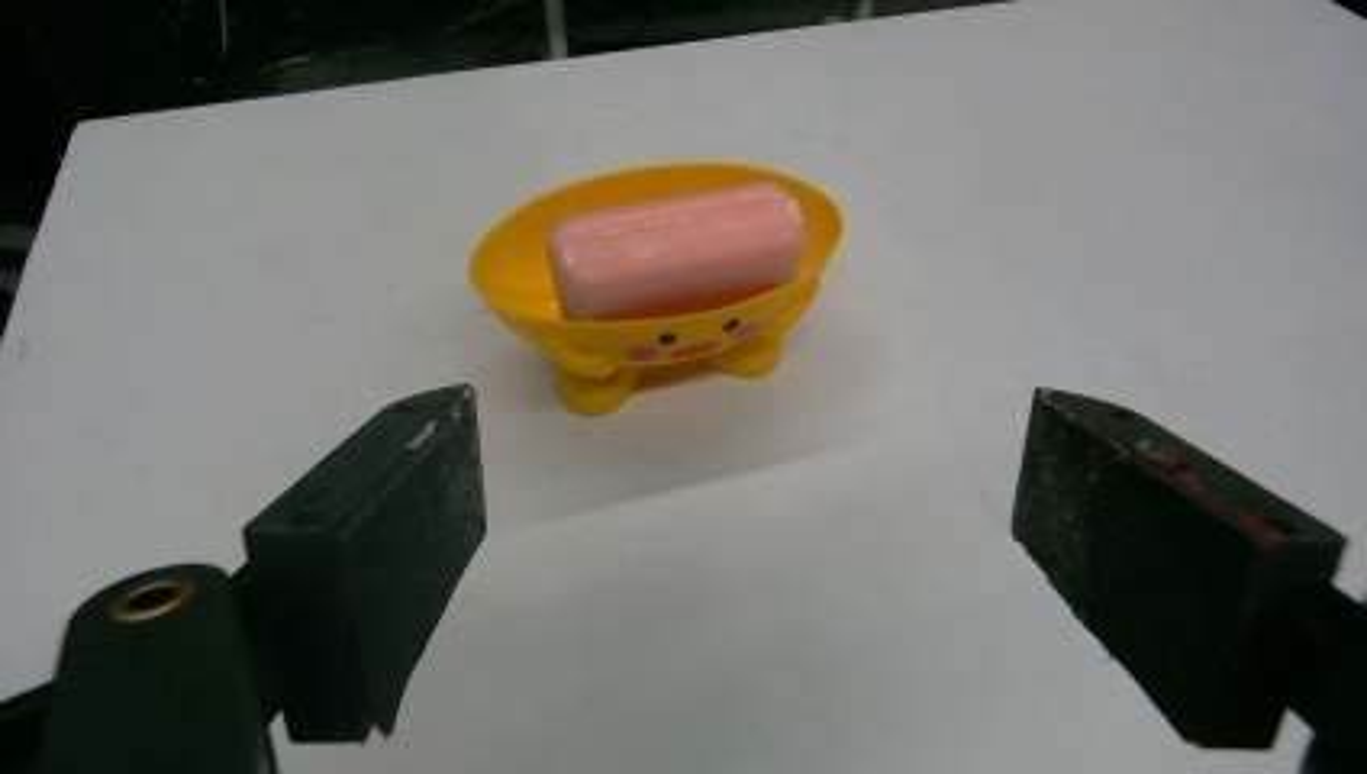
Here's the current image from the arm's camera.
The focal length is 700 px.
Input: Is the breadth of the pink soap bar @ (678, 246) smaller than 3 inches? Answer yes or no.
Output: yes
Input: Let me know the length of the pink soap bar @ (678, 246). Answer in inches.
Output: The real-world length of the pink soap bar @ (678, 246) comes to approximately 3.0 inches.
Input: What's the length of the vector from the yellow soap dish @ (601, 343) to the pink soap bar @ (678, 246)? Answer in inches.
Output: Taking depth into account, the yellow soap dish @ (601, 343) and the pink soap bar @ (678, 246) are 1.5 inches apart.
